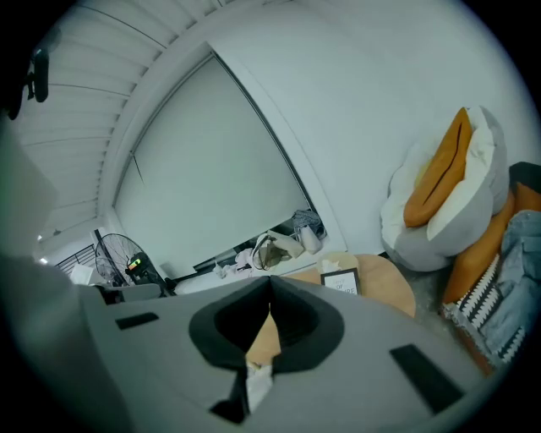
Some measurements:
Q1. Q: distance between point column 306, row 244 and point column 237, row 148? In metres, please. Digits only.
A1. 0.996

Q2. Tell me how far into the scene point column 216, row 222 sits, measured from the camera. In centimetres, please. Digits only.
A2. 127.6

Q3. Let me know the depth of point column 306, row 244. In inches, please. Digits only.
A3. 37.1

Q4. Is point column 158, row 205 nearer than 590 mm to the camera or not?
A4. no

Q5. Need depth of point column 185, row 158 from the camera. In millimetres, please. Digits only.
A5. 1109

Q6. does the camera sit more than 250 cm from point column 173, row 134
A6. no

